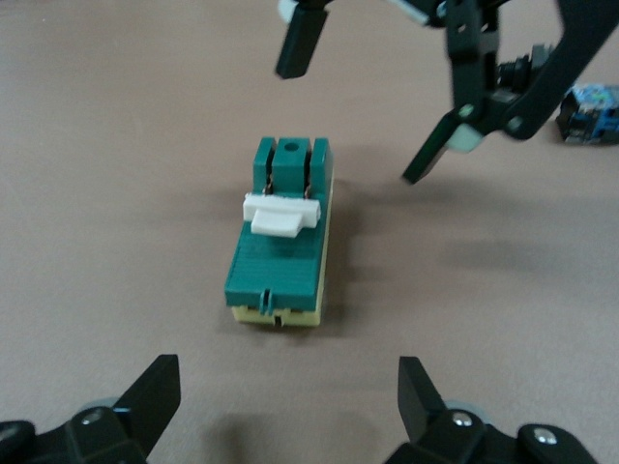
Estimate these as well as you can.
From the fingertips, the distance to the switch at (280, 256) comes to 5.6 centimeters.
